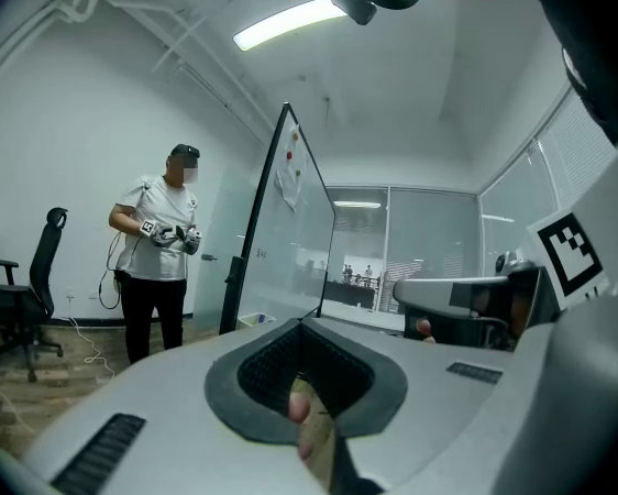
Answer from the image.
Q: How far does the camera sit from the point at [430, 142]? (Unit: meters) A rough figure will do.
A: 2.1 m
Q: Which object has the greater depth, the point at [431, 133] or the point at [159, 188]?
A: the point at [431, 133]
Q: Work out how far the point at [372, 110] is from the camera's viewpoint. (Unit: meters) A rough figure will do.
A: 2.1 m
